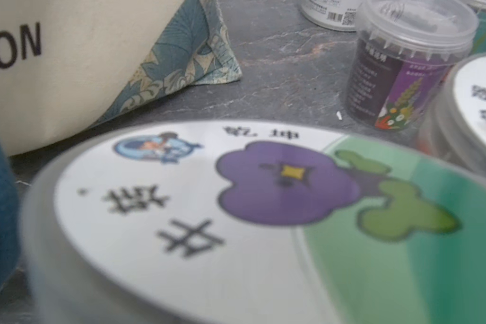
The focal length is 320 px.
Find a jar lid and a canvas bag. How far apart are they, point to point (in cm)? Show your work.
Jar lid: pixel (407, 13), depth ≈ 19.8 cm
Canvas bag: pixel (70, 12), depth ≈ 13.6 cm
Gap across the image ≈ 17.9 cm
Depth gap = 19.8 - 13.6 = 6.2 cm
Straight-line distance = √(gap across the image² + depth gap²) = √(17.9² + 6.2²) = 18.9 cm
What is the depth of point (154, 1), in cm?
16.2
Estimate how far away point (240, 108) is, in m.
0.23
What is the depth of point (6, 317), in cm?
13.7
